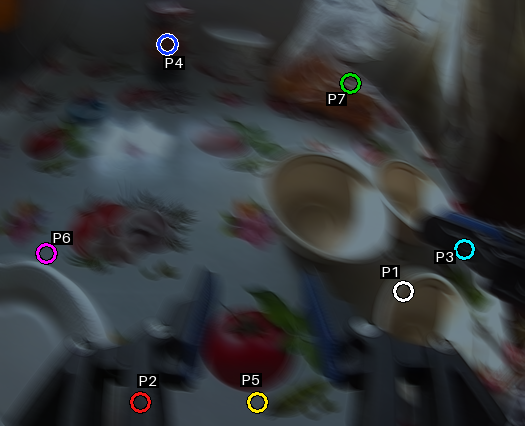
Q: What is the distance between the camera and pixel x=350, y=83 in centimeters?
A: Approximately 43.1 cm.
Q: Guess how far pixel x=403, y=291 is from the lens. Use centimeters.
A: 21.0 cm, roughly.
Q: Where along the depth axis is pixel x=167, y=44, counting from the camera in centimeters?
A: About 36.7 cm.
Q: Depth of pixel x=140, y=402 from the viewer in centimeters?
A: Close to 4.8 cm.
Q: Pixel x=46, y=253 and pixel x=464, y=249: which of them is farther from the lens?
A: I think pixel x=46, y=253.
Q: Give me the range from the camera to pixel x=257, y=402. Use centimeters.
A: Its depth is about 16.3 cm.
